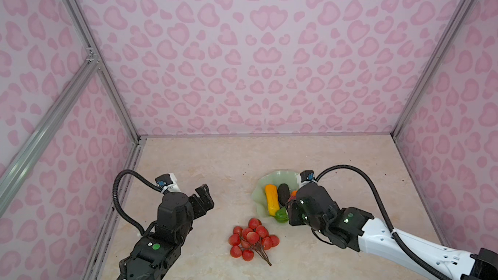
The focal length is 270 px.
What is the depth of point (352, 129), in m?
1.264
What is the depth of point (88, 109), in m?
0.943
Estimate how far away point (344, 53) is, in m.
0.981
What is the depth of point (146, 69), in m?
1.015
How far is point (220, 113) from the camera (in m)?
1.182
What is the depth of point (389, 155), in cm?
116.8
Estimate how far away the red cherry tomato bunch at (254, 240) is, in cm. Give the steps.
True size ~ 13.4 cm
Endpoints: (249, 261), (258, 219)
Size in pixels = sqrt((258 - 249)**2 + (261 - 219)**2) = 43 px
Distance from the camera = focal length * true size / size in pixels = 270 * 13.4 / 43 = 84.1 cm
